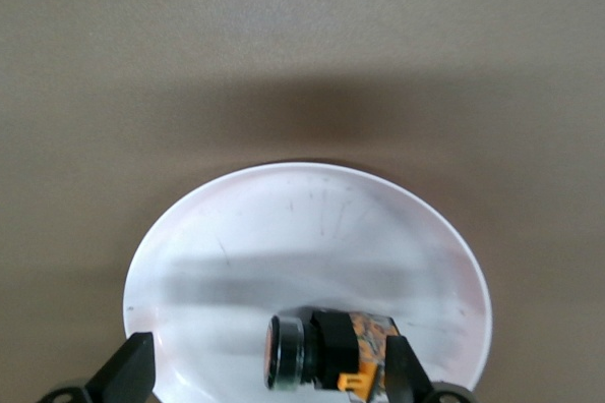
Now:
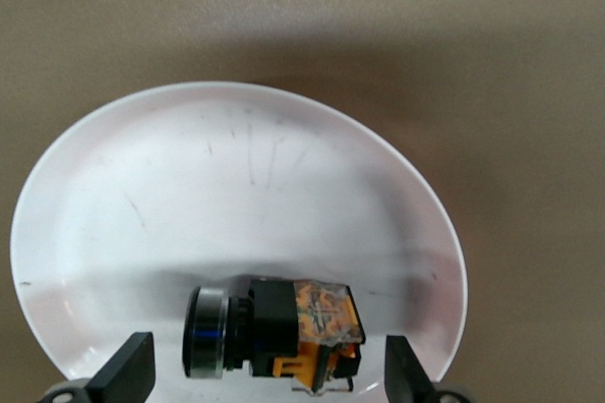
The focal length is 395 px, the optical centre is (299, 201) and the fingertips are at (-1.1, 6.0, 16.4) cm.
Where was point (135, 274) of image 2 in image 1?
[216, 303]
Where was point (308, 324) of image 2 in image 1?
[366, 348]
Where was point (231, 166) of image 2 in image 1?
[306, 220]
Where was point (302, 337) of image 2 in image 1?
[362, 358]
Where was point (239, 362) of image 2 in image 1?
[310, 378]
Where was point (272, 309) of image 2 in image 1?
[337, 336]
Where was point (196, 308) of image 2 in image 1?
[280, 334]
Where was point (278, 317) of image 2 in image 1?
[342, 342]
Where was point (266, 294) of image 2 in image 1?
[330, 323]
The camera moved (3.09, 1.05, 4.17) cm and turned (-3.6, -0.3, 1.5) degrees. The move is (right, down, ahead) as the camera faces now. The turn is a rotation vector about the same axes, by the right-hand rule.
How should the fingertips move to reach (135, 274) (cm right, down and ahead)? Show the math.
Match in image 1: (216, 303)
Lens distortion: small
Without the rotation = (216, 303) rotated by (3.6, 0.3, -1.5) degrees = (222, 279)
Disparity in x = 222 - 135 = 87 px
Pixels from centre = 222 - 299 = -77 px
Depth = (focal length × move right - pixels from centre × move ahead) / disparity = (395 × 3.09 - (-77) × 4.17) / 87 = (1220.55 - (-321.09)) / 87 = 1541.64 / 87 = 17.7 cm
Right of the camera = (x - centre x) × depth / focal length = (135 - 299) × 17.7 / 395 = -7.3 cm
Down from the camera = (y - centre y) × depth / focal length = (274 - 201) × 17.7 / 395 = 3.3 cm
From the fingertips = (right, down, depth) - fingertips = (-7.3, 3.3, 17.7) - (-1.1, 6.0, 16.4) = (-6.2, -2.7, 1.3) cm
Between the fingers? no
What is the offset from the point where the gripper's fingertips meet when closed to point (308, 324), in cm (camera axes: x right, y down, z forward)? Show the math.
Match in image 1: (366, 348)
Lens distortion: small
Without the rotation = (366, 348) rotated by (3.6, 0.3, -1.5) degrees = (370, 319)
Disparity in x = 370 - 308 = 62 px
Pixels from centre = 370 - 299 = 71 px
Depth = (focal length × move right - pixels from centre × move ahead) / disparity = (395 × 3.09 - 71 × 4.17) / 62 = (1220.55 - 296.07) / 62 = 924.48 / 62 = 14.9 cm
Right of the camera = (x - centre x) × depth / focal length = (308 - 299) × 14.9 / 395 = 0.3 cm
Down from the camera = (y - centre y) × depth / focal length = (324 - 201) × 14.9 / 395 = 4.6 cm
From the fingertips = (right, down, depth) - fingertips = (0.3, 4.6, 14.9) - (-1.1, 6.0, 16.4) = (1.4, -1.4, -1.5) cm
Between the fingers? maybe
